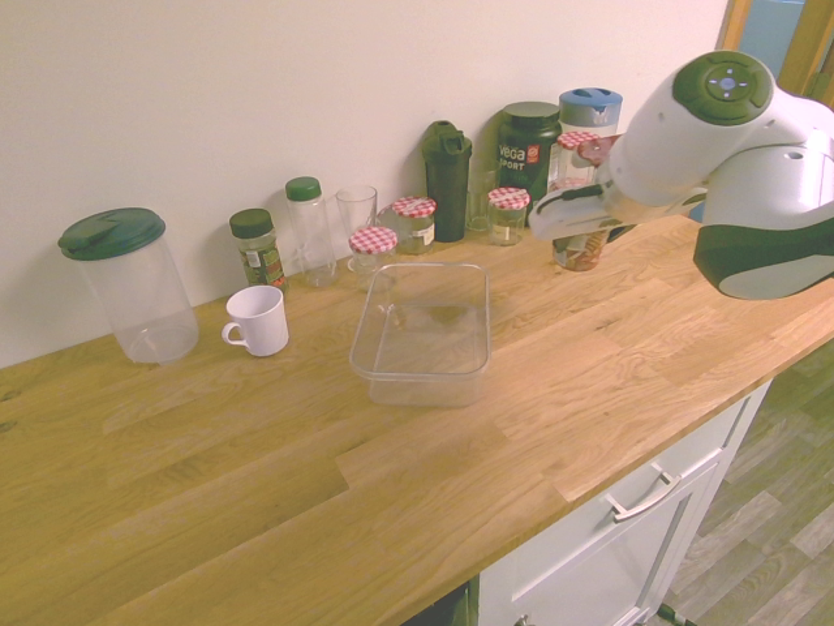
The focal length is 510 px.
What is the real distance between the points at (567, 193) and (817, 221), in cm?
22.3
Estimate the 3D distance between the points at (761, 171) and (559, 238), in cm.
22.1
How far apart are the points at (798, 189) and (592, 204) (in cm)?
18.7
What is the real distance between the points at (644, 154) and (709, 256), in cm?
10.2
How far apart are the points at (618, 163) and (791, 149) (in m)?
0.133
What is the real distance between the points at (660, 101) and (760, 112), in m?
0.070
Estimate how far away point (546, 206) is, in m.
0.540
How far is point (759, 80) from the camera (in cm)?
37.8
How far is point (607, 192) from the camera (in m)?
0.513
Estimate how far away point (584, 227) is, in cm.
58.7
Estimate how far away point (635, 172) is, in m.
0.465
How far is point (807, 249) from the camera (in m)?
0.371
